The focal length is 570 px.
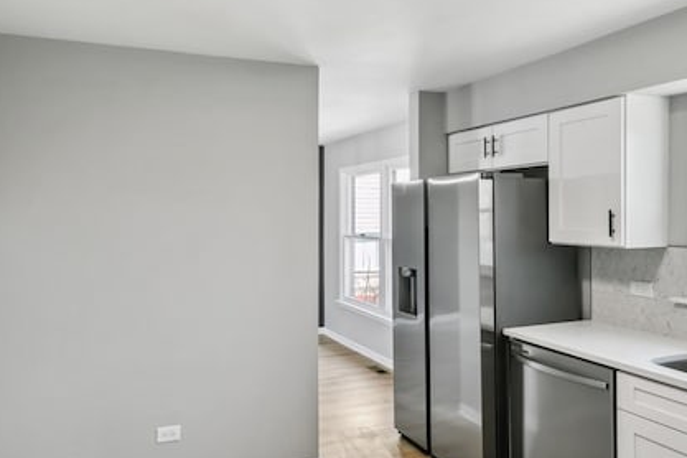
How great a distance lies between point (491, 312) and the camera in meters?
3.22

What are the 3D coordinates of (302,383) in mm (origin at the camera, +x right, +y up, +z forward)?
(-253, -941, 3414)

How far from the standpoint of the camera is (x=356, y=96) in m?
4.52

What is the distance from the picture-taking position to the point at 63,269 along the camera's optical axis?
2.88m

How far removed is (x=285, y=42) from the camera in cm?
307

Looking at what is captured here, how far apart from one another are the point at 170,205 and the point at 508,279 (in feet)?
6.32

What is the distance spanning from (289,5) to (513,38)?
49.3 inches

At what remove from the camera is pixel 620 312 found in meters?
3.32

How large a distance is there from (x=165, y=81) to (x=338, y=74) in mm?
1165

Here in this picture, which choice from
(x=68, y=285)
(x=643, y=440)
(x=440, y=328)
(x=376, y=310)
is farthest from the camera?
(x=376, y=310)

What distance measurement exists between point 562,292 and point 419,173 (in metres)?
1.30

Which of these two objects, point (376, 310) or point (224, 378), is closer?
point (224, 378)

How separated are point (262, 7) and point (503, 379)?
231 centimetres

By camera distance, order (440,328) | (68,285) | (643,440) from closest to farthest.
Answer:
(643,440)
(68,285)
(440,328)

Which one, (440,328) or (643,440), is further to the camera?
(440,328)

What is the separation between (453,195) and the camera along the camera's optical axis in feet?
11.3

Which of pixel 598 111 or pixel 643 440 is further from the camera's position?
pixel 598 111

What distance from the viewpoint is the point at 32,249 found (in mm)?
2820

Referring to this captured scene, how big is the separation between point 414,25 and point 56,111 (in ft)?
6.06

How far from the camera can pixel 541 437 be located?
2980mm

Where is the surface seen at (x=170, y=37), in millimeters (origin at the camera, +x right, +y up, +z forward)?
(-884, 970, 2946)

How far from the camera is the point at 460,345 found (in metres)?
3.37

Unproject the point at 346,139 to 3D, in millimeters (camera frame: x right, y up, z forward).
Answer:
(26, 1039, 6850)
